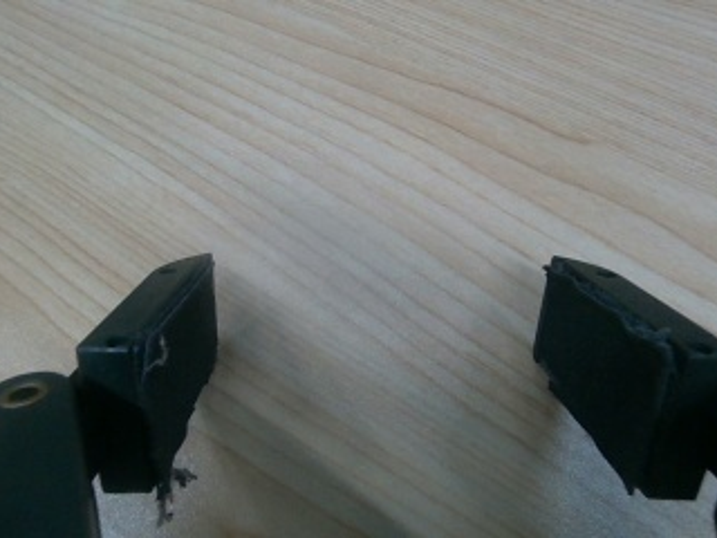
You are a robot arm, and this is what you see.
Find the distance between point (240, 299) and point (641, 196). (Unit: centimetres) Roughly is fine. That's roughly 11 centimetres.
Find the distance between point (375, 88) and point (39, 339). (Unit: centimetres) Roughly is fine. That's roughly 11 centimetres.
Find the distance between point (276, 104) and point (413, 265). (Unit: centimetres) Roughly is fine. That's roughly 7 centimetres.
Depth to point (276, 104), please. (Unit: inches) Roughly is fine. It's 6 inches away.
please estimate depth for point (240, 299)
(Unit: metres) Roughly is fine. 0.11 metres or so.
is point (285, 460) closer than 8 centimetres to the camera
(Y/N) N
